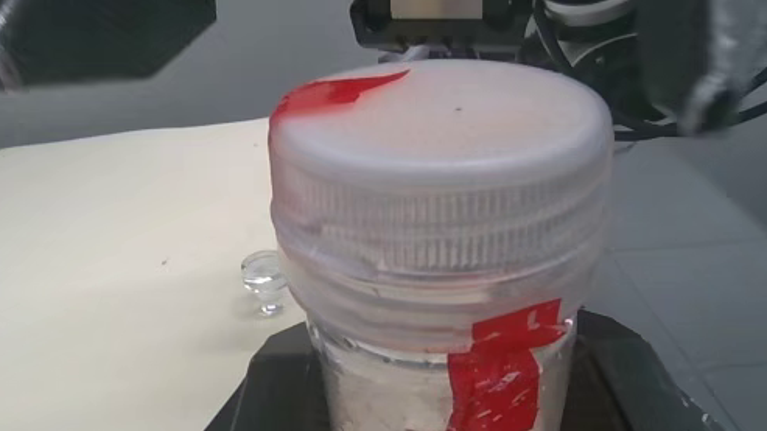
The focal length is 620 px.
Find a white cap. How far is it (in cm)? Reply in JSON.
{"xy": [437, 206], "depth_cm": 5.7}
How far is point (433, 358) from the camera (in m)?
0.065
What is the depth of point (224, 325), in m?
0.345
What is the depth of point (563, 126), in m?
0.062
